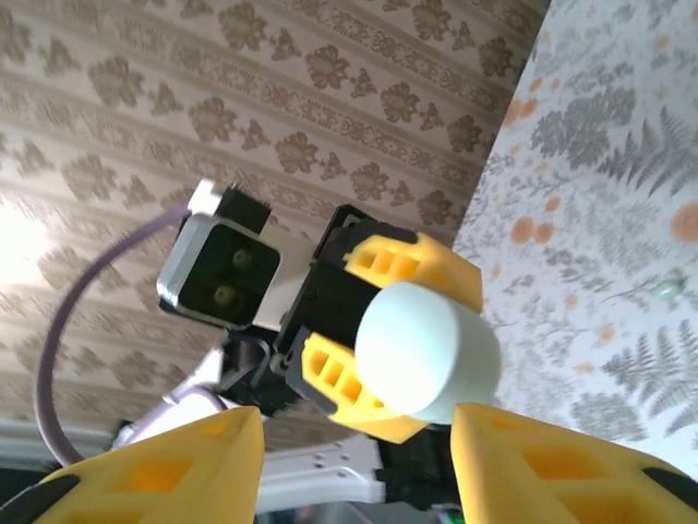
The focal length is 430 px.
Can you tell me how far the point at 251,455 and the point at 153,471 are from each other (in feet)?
0.062

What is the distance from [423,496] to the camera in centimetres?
47.5

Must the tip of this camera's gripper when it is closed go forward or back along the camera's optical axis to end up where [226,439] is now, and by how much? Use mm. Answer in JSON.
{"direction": "back", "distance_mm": 19}

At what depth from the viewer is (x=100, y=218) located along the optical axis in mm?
632

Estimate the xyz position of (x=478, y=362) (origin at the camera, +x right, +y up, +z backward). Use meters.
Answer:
(0.037, -0.029, -0.124)

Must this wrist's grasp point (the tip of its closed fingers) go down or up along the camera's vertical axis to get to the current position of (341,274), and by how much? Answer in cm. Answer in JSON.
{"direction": "up", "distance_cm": 2.9}

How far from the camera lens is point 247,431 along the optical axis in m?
0.080

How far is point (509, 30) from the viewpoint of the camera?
74.4cm

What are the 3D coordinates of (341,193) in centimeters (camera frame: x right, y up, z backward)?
(-1.8, 11.6, -73.2)

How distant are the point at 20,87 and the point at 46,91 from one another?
0.029 meters

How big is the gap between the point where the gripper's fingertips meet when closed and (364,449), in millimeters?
423

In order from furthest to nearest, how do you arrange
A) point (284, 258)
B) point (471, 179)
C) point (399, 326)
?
point (471, 179), point (284, 258), point (399, 326)

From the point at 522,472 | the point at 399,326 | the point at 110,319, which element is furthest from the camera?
the point at 110,319

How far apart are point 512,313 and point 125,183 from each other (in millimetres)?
583

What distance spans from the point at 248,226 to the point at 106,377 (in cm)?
63.8

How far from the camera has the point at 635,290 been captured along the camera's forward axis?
42.2 cm

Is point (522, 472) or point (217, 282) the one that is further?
point (217, 282)

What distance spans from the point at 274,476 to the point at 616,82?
60.5 cm

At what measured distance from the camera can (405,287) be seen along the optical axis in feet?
0.494

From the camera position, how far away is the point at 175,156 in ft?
2.101

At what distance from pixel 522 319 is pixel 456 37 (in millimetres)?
489

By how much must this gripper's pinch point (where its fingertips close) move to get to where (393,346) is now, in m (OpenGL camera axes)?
(0.012, 0.008, -0.044)

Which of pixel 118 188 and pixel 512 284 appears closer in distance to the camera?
pixel 512 284

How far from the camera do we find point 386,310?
0.498 feet

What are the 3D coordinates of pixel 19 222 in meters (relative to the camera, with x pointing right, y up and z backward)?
(-0.476, 0.056, -0.601)

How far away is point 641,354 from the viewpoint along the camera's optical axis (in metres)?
0.398

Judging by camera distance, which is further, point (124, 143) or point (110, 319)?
point (110, 319)
